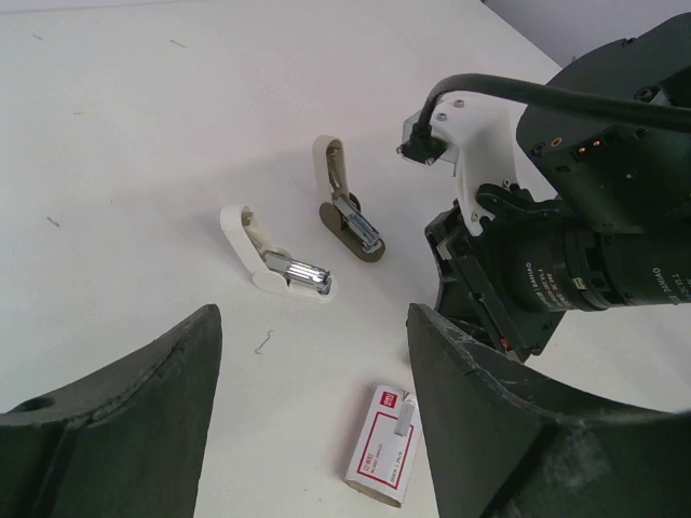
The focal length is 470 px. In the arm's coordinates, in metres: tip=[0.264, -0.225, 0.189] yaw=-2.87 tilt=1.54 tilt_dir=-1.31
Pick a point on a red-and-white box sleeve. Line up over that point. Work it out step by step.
Red-and-white box sleeve: pixel (385, 445)
Spot straight below the gripper: (257, 461)
Offset right in the image ≈ 0.078 m
Offset up in the image ≈ 0.009 m
Image right, in the arm's axes = (cos(yaw), sin(yaw)) = (cos(-2.87), sin(-2.87)) = (-0.963, -0.268)
Image up, in the arm's axes = (-sin(yaw), cos(yaw)) = (0.268, -0.963)
Move = offset right · image right + offset up · image up = 0.078 · (-0.963, -0.268) + 0.009 · (0.268, -0.963) = (-0.073, -0.030) m
Target = tip + move = (0.264, -0.225) + (-0.073, -0.030) = (0.191, -0.255) m
Distance to move = √((-0.073)² + (-0.030)²) = 0.079 m
Lined up before moving (within 0.02 m)? 0.079 ≥ 0.02, so no
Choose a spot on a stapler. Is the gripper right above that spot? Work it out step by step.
Stapler: pixel (274, 262)
Spot straight below the gripper: (257, 461)
Offset right in the image ≈ 0.000 m
Offset up in the image ≈ 0.135 m
Image right, in the arm's axes = (cos(yaw), sin(yaw)) = (cos(-2.87), sin(-2.87)) = (-0.963, -0.268)
Image up, in the arm's axes = (-sin(yaw), cos(yaw)) = (0.268, -0.963)
Move = offset right · image right + offset up · image up = 0.000 · (-0.963, -0.268) + 0.135 · (0.268, -0.963) = (0.036, -0.130) m
Target = tip + move = (0.264, -0.225) + (0.036, -0.130) = (0.300, -0.355) m
Distance to move = √(0.036² + (-0.130)²) = 0.135 m
Lined up (within 0.02 m)? 0.135 ≥ 0.02, so no
